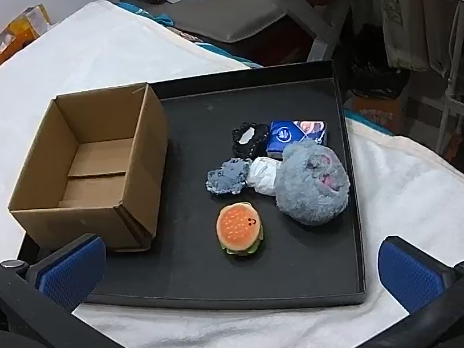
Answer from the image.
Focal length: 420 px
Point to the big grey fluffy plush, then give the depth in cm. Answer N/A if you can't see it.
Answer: column 312, row 182, 44.0 cm
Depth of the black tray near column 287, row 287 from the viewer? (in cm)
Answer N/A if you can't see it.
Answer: 42.6 cm
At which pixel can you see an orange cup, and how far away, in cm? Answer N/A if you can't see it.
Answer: N/A
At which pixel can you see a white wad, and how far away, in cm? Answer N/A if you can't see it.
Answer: column 265, row 176, 50.0 cm
